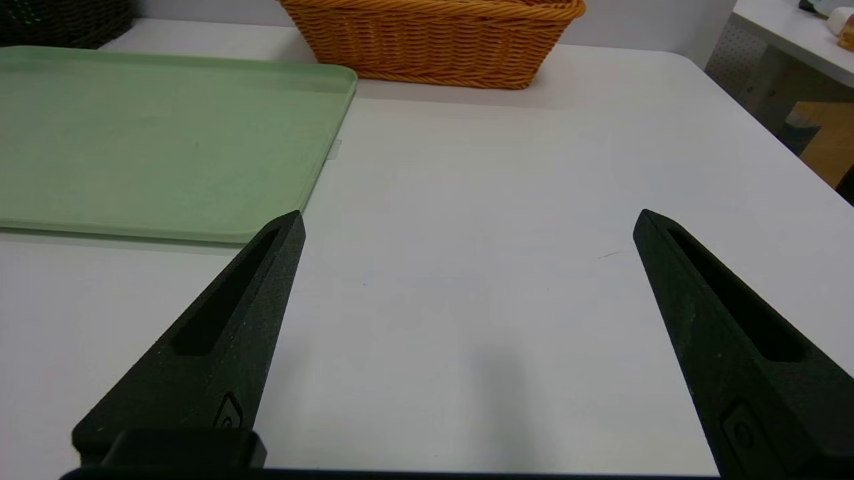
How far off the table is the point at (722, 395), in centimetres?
11.5 centimeters
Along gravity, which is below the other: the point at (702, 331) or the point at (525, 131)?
The point at (525, 131)
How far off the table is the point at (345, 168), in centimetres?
0.0 centimeters
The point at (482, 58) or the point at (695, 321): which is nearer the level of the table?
The point at (482, 58)
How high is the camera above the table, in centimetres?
18.7 centimeters
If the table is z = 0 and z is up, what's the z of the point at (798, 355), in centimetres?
12.6 centimeters
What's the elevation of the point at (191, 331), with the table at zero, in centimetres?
11.9 centimeters
